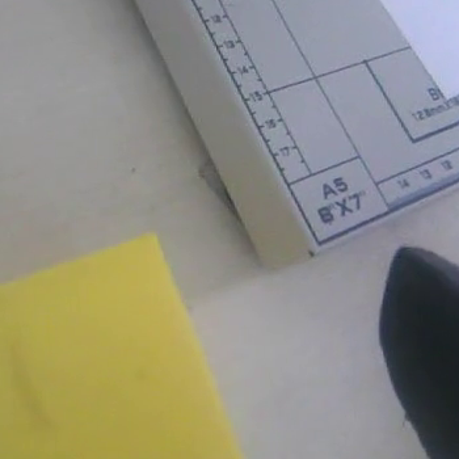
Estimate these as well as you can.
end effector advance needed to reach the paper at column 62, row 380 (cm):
1
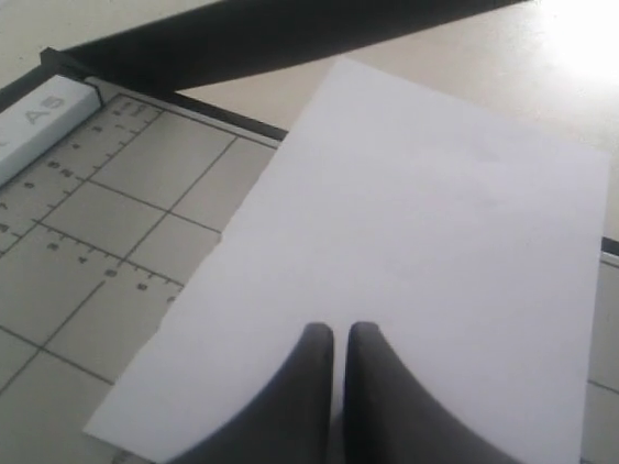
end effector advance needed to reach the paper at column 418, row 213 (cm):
6
